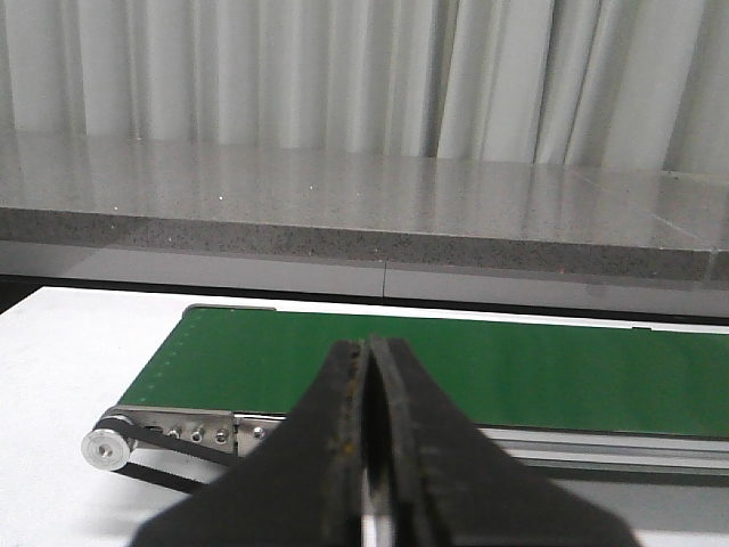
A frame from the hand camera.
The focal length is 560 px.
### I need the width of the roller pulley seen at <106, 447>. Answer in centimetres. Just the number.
2.8

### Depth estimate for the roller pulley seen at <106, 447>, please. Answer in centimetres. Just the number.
32.1

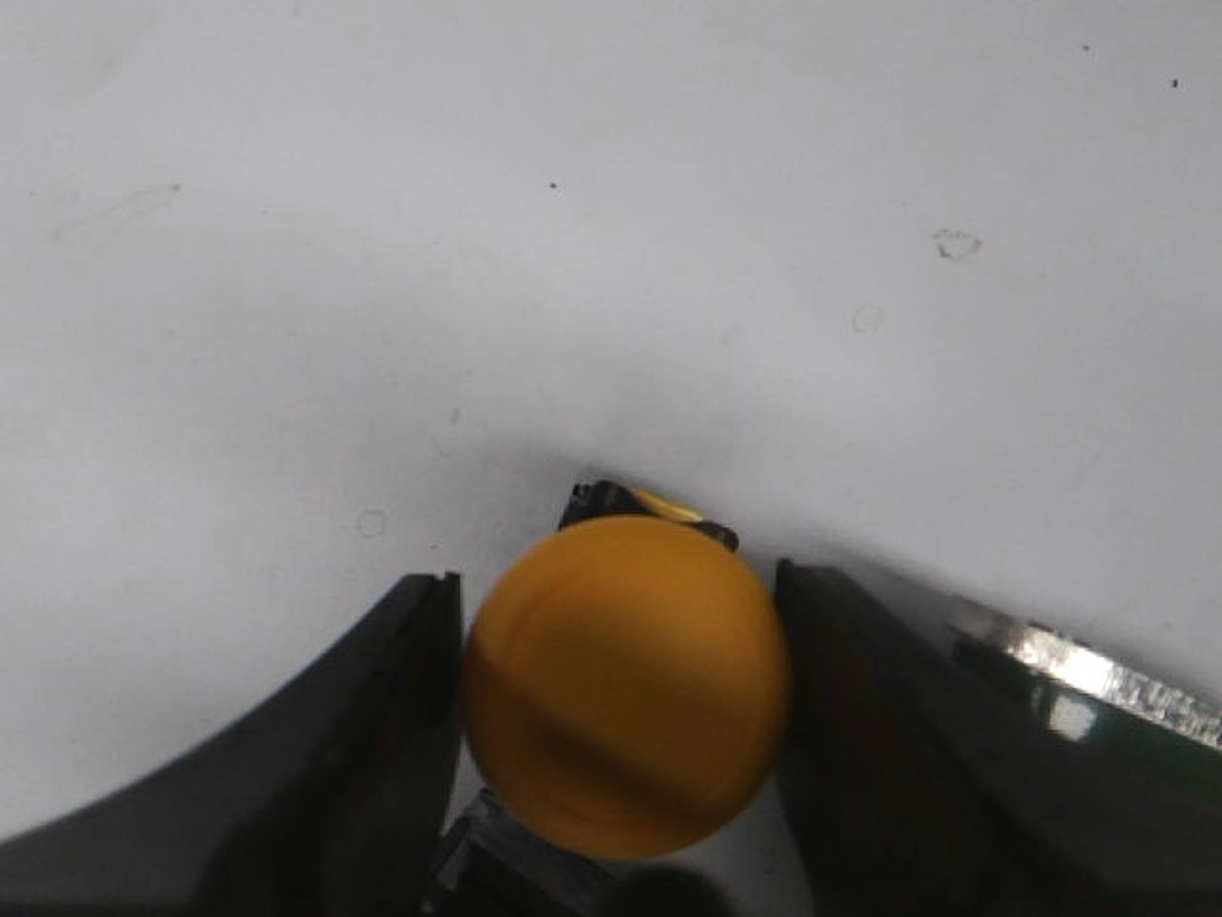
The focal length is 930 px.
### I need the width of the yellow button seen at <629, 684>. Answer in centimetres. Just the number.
3.8

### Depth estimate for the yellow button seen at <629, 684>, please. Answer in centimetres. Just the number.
10.6

